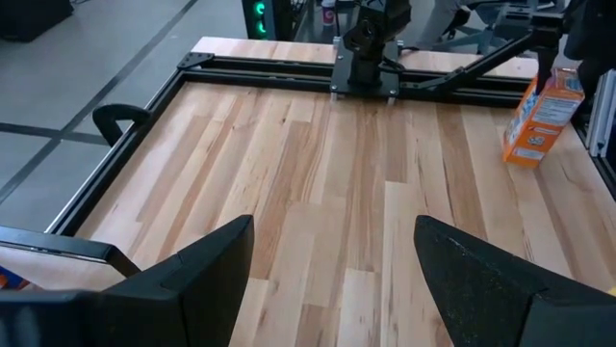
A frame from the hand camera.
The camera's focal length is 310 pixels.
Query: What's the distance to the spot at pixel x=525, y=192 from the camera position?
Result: 44.5 cm
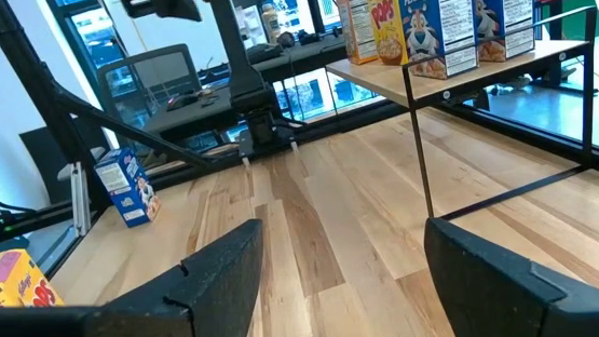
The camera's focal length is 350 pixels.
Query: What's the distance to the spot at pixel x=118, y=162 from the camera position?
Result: 57.6 cm
